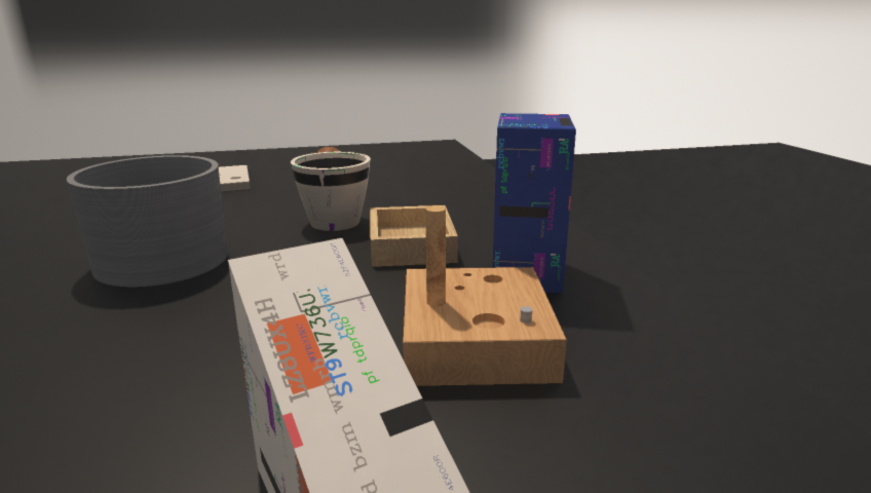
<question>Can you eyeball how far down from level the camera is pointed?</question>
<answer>21 deg</answer>
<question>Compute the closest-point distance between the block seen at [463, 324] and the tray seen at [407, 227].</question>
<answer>3 inches</answer>
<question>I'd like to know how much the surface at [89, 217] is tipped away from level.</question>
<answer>88 deg</answer>
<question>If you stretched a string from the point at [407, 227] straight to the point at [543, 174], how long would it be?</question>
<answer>7 inches</answer>
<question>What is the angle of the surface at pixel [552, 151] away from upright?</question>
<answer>0 deg</answer>
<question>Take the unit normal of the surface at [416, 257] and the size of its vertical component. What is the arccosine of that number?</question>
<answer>90 deg</answer>
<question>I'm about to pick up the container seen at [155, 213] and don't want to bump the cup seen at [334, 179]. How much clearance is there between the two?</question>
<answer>3 inches</answer>
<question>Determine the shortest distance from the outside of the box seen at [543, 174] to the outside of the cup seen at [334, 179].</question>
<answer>6 inches</answer>
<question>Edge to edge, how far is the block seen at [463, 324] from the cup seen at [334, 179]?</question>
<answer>7 inches</answer>
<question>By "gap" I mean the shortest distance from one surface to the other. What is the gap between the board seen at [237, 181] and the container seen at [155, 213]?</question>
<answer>6 inches</answer>
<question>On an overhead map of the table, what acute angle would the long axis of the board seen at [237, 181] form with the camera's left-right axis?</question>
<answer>71 deg</answer>
